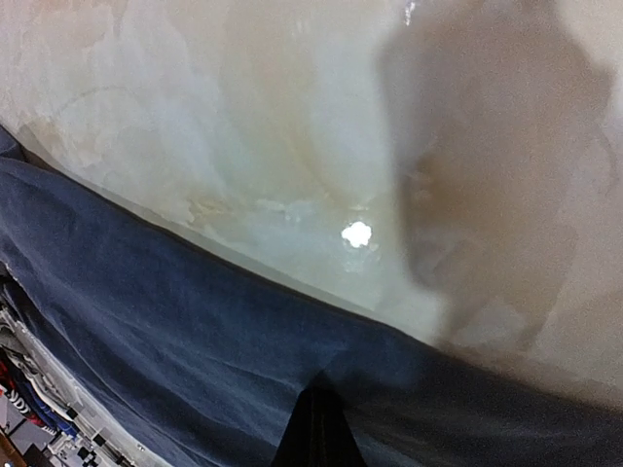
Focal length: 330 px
Q: Depth reading at the navy hem seen at (195, 331)? Use a full sentence.
A: The camera sees the navy hem seen at (195, 331) at a depth of 95 mm.
Q: How far is the spot at (88, 64) from where the picture was taken? Use a full sentence.
A: As far as I can tell, the spot at (88, 64) is 74 mm from the camera.
Q: i need the depth for the spot at (71, 312)
Use a full sentence.
A: Looking through the camera, the spot at (71, 312) is about 152 mm away.
Q: Depth check: which is nearer the camera, the spot at (85, 320) or the spot at (40, 184)? Use a full sentence.
A: Of the spot at (85, 320) and the spot at (40, 184), the camera is closer to the spot at (40, 184).
